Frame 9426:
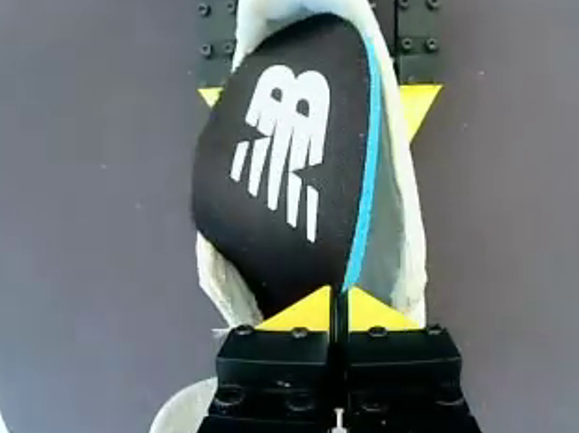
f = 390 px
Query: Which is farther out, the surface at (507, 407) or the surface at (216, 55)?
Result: The surface at (507, 407)
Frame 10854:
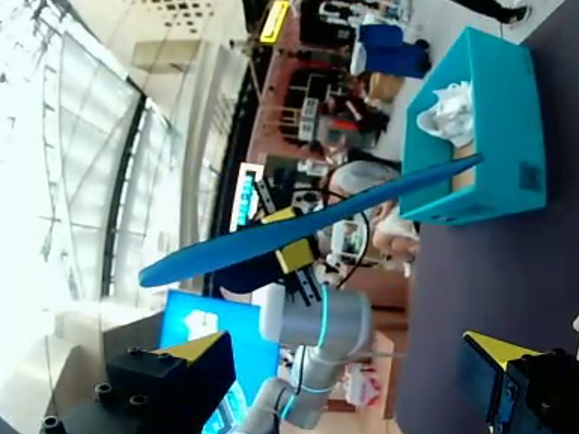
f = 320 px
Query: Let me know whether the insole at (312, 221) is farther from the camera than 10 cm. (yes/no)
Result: Yes
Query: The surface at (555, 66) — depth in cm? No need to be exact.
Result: 33 cm
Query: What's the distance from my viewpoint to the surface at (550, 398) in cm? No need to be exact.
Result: 4 cm
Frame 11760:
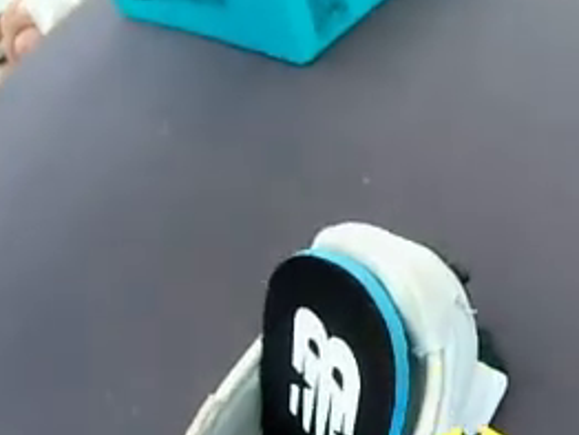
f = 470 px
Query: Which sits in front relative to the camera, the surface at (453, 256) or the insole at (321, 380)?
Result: The insole at (321, 380)
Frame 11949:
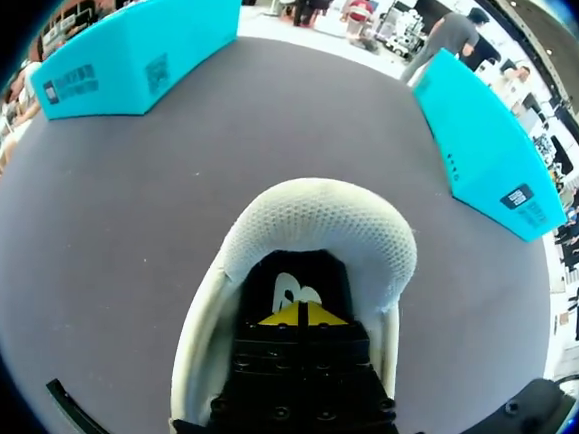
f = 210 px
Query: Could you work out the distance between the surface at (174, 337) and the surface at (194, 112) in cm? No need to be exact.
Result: 22 cm
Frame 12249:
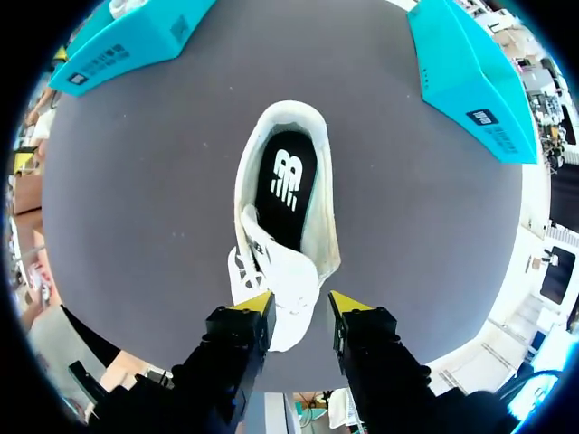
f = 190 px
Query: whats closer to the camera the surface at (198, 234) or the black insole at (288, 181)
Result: The black insole at (288, 181)
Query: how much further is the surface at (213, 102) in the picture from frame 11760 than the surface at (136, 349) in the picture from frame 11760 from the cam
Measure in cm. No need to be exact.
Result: 10 cm
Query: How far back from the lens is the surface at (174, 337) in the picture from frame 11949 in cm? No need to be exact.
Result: 11 cm
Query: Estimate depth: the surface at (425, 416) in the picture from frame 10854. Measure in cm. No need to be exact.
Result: 66 cm
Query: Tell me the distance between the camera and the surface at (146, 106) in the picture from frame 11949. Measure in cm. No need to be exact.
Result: 19 cm
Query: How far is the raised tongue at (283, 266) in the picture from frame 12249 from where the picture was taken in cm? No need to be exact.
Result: 13 cm
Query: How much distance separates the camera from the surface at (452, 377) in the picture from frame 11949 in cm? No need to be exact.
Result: 12 cm
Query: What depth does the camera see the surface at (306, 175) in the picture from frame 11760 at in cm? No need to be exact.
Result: 31 cm
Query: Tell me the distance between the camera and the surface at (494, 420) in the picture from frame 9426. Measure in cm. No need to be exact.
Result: 22 cm
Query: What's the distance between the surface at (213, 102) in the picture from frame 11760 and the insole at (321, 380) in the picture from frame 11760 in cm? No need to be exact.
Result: 30 cm
